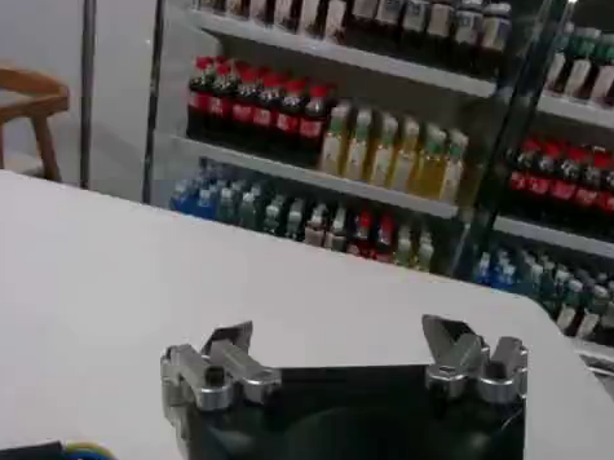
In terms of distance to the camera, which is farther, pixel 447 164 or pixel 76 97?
pixel 76 97

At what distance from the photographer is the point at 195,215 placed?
1.390m

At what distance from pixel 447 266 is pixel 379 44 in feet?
2.249

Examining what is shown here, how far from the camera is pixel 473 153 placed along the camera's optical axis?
1.237m

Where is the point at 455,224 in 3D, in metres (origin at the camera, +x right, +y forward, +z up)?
(0.456, 1.285, 0.018)

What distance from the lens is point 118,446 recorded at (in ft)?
0.834

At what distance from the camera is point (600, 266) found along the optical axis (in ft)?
4.782

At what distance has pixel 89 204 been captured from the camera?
577 millimetres

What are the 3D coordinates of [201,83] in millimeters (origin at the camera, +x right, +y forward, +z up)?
(-311, 1290, 432)

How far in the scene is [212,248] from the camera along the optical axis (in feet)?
1.721

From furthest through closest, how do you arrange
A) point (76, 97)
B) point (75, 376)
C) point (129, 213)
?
point (76, 97), point (129, 213), point (75, 376)

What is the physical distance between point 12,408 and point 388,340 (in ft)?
0.988

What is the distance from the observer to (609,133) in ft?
4.703

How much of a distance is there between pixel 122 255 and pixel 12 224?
0.433 feet

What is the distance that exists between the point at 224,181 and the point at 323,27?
601 mm

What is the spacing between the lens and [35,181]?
61.1 centimetres

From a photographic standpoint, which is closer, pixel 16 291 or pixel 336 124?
pixel 16 291

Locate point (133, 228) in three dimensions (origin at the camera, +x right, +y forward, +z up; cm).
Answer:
(-21.1, 53.6, 0.2)

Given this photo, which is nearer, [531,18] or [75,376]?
[75,376]

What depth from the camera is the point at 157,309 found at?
1.279 ft

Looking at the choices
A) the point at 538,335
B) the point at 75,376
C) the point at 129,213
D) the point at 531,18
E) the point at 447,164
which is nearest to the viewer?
the point at 75,376

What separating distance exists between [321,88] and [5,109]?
90.3cm

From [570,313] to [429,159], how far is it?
0.675 m
